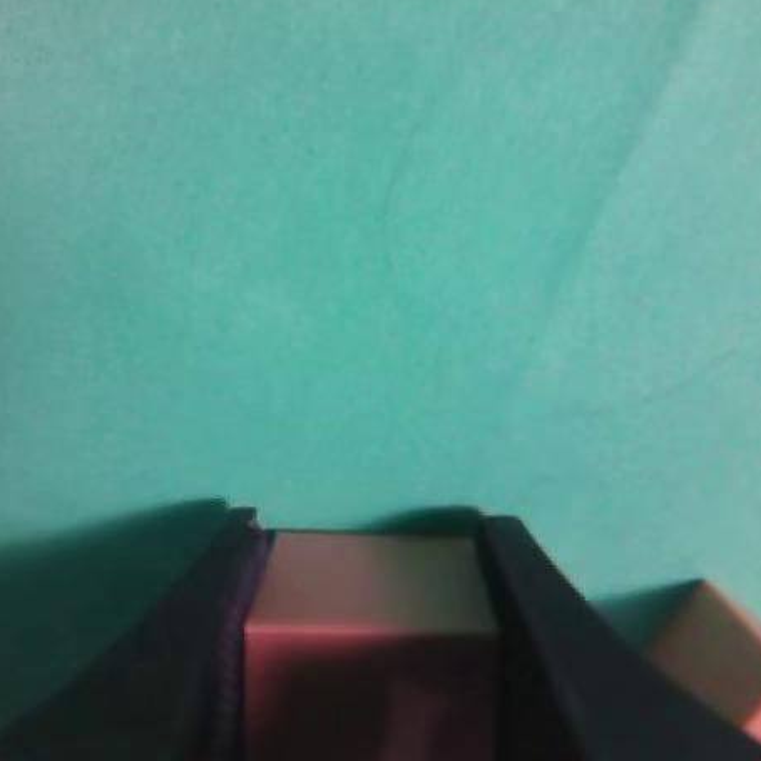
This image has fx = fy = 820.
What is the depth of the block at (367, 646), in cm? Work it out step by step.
True size: about 2.9 cm
Endpoints: (246, 646), (497, 646)
Size in the image = 497 - 246 = 251 px
Depth = focal length * true size / size in the image = 820 * 2.9 / 251 = 9.5 cm
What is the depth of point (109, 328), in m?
0.130
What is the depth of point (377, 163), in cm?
12.5
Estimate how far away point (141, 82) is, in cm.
12.8
